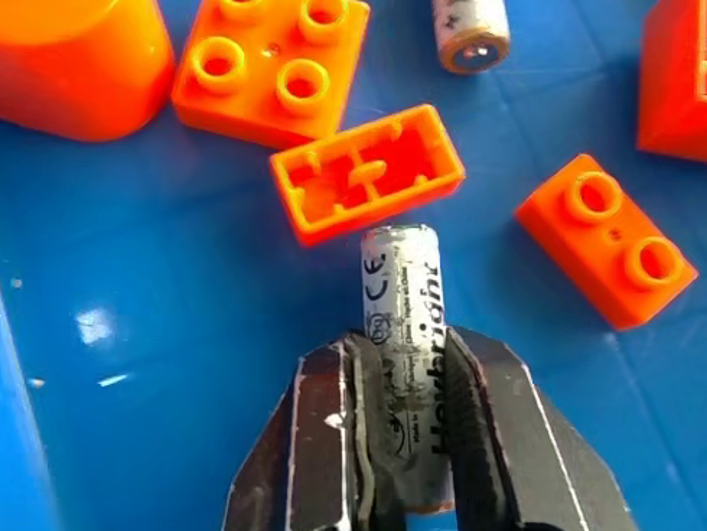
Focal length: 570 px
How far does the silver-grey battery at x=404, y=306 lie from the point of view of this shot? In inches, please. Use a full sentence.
Looking through the camera, the silver-grey battery at x=404, y=306 is about 3.7in away.
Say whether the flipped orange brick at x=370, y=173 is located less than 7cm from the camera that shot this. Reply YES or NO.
NO
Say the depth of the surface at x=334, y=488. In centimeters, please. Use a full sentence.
From where the picture was taken, the surface at x=334, y=488 is about 6.0cm away.
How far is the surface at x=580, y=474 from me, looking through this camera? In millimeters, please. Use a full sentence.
The surface at x=580, y=474 is at a depth of 63mm.
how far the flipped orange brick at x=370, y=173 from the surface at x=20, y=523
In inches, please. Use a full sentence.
A straight line from the flipped orange brick at x=370, y=173 to the surface at x=20, y=523 would be 3.4in long.
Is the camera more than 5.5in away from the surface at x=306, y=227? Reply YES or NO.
NO
